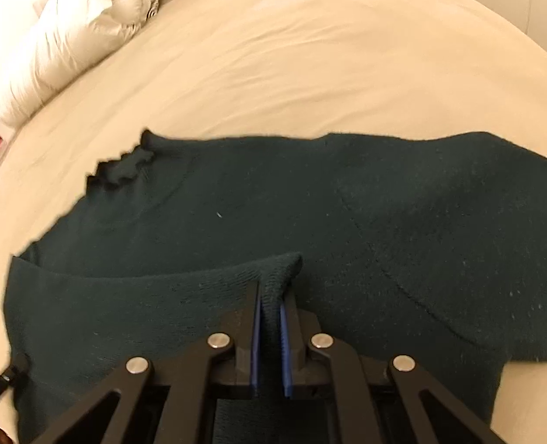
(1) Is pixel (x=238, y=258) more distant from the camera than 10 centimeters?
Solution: yep
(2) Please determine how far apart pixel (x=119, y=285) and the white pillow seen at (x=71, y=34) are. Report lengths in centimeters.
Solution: Straight line: 103.0 centimeters.
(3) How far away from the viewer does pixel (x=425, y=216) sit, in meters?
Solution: Looks like 0.133 meters.
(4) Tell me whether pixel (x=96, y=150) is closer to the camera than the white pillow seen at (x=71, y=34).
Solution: yep
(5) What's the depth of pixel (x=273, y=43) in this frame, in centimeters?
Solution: 30.8 centimeters, roughly.
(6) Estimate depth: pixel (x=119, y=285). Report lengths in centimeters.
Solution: It's roughly 17.8 centimeters from the lens.
